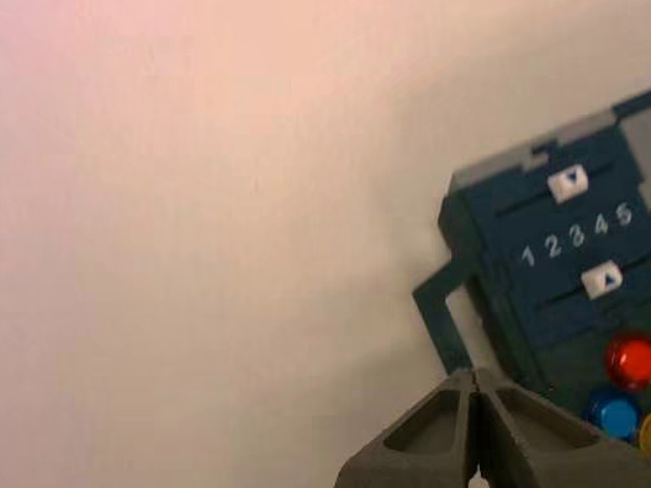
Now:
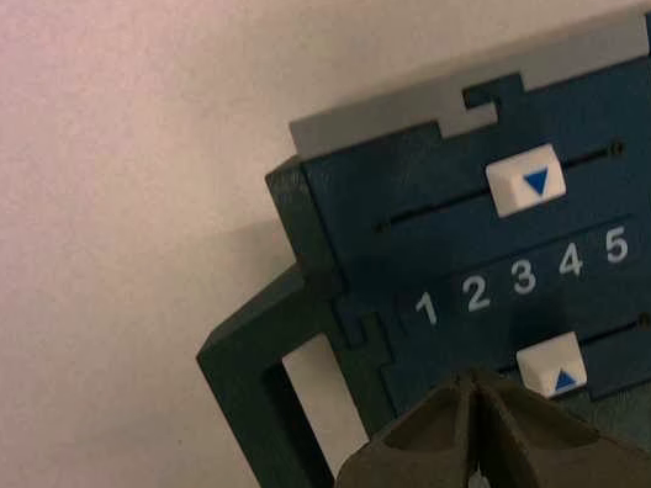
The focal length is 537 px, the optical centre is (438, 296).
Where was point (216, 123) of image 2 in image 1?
[393, 213]
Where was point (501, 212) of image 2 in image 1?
[558, 201]
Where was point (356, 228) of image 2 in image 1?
[488, 217]
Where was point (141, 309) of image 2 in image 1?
[350, 326]
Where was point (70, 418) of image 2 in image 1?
[304, 404]
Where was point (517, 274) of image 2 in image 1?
[573, 233]
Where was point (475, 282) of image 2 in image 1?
[551, 240]
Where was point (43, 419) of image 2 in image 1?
[288, 406]
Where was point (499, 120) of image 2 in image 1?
[550, 159]
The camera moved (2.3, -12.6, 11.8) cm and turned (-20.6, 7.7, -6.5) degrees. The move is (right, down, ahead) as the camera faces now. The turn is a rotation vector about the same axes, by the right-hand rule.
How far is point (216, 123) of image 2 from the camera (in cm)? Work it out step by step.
Match in image 1: (393, 213)
Lens distortion: small
Without the rotation = (393, 213) rotated by (20.6, -7.7, 6.5) degrees = (331, -21)
Parallax in y = -21 - 123 = -144 px
Pixels from centre = -21 - 296 = -317 px
Depth = (focal length * move down - pixels from centre * move ahead) / parallax = (537 * (-12.6) - (-317) * 11.8) / (-144) = (-6766.2 - (-3740.6)) / (-144) = -3025.6 / (-144) = 21.0 cm
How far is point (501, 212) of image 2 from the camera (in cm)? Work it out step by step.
Match in image 1: (558, 201)
Lens distortion: small
Without the rotation = (558, 201) rotated by (20.6, -7.7, 6.5) degrees = (517, -4)
Parallax in y = -4 - 212 = -216 px
Pixels from centre = -4 - 296 = -300 px
Depth = (focal length * move down - pixels from centre * move ahead) / parallax = (537 * (-12.6) - (-300) * 11.8) / (-216) = (-6766.2 - (-3540)) / (-216) = -3226.2 / (-216) = 14.9 cm
